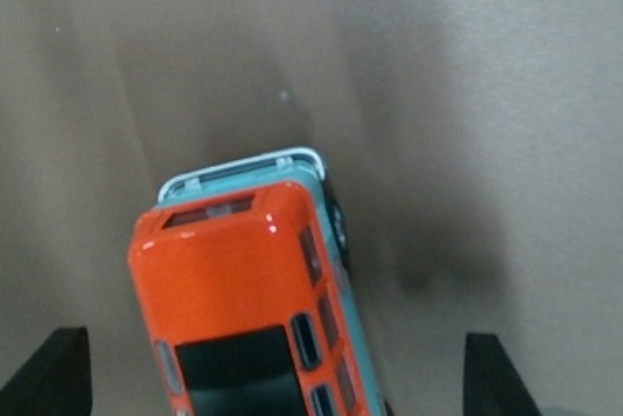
Input: Please tell me the depth of the bus @ column 264, row 362 as seen from the camera. [cm] Round it.
Output: Estimated at 14 centimetres.
